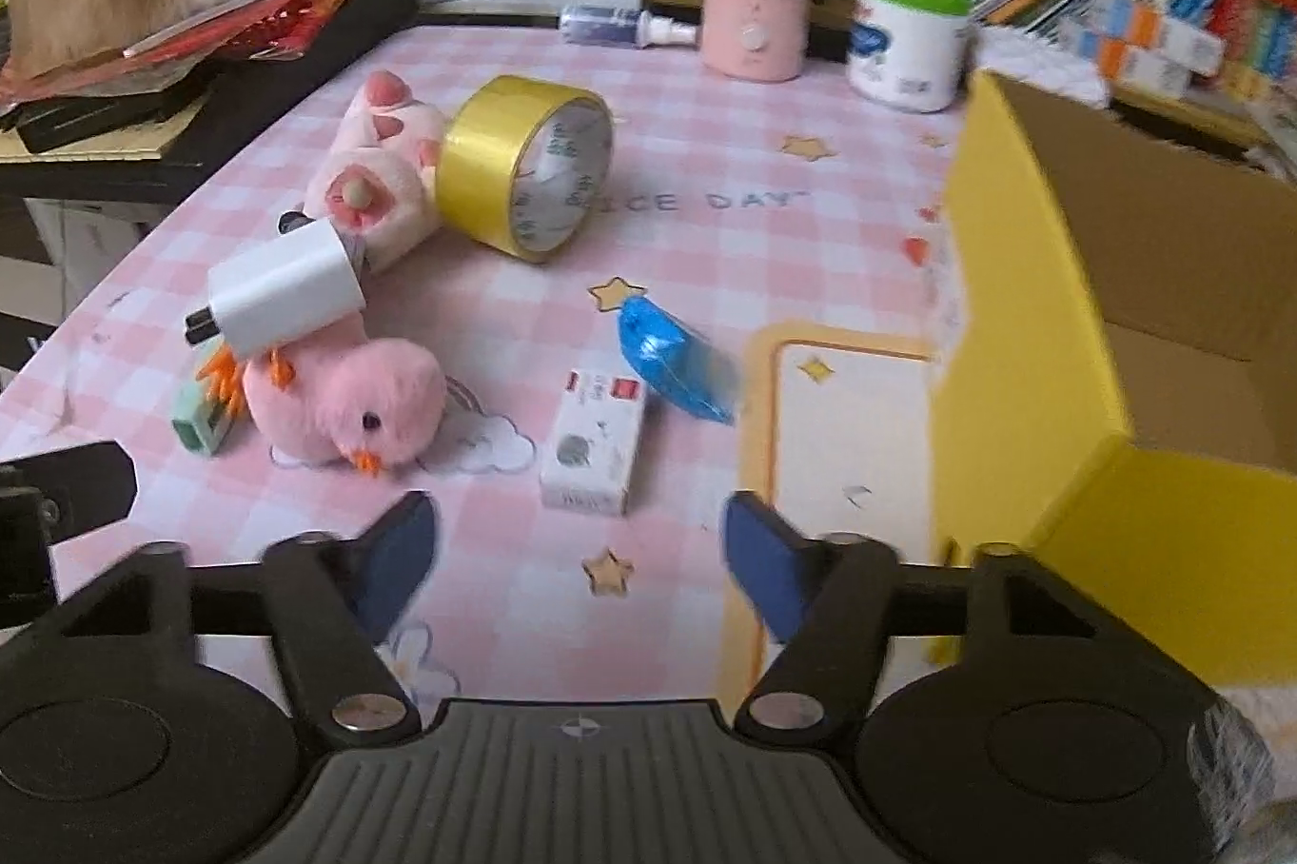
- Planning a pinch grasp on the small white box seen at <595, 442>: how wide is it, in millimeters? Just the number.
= 33
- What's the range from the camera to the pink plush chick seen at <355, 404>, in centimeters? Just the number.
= 24
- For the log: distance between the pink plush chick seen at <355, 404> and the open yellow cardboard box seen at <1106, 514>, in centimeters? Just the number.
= 23
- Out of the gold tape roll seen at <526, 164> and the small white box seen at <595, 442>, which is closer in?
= small white box
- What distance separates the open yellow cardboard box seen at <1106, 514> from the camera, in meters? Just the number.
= 0.13
